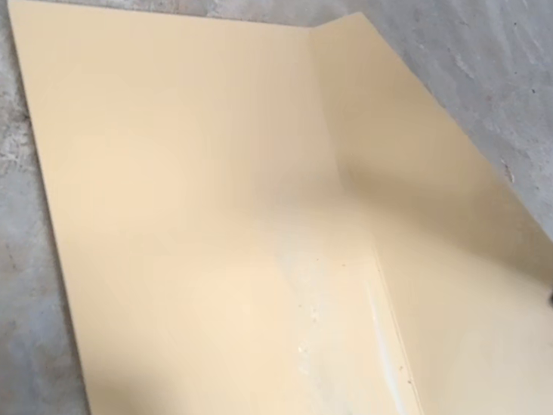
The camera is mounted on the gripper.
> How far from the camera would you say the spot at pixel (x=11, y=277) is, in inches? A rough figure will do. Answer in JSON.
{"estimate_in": 4}
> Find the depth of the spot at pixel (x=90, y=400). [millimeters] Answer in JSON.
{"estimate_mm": 102}
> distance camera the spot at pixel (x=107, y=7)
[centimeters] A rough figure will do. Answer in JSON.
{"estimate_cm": 13}
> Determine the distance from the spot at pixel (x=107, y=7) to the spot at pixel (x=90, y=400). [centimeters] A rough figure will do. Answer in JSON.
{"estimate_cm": 9}
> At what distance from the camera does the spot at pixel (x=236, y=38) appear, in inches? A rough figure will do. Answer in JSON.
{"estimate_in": 6}
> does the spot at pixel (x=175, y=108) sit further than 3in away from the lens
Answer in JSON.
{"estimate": true}
